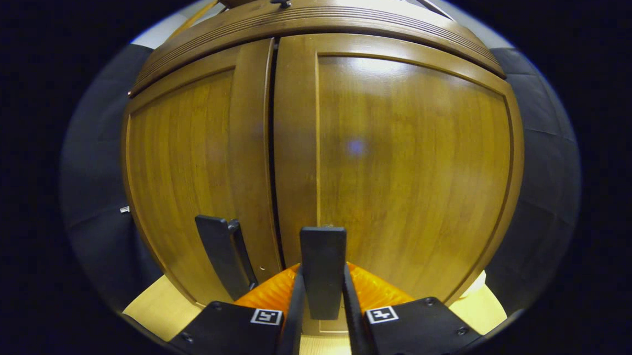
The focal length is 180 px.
1. From where the camera is, is the point at (351,236) the more distant one compared to the point at (225,237)? Return JSON.
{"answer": true}
2. Depth of the point at (272,151) from the viewer (millimeters)? Return JSON.
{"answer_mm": 124}
3. the depth at the point at (303,168) (millimeters)? Return JSON.
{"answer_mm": 119}
4. depth check: the point at (233,248) vs the point at (392,167), which is farther
Return JSON.
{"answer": "point at (392,167)"}
5. Is the point at (328,68) more distant from the camera than 71mm? Return JSON.
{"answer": true}
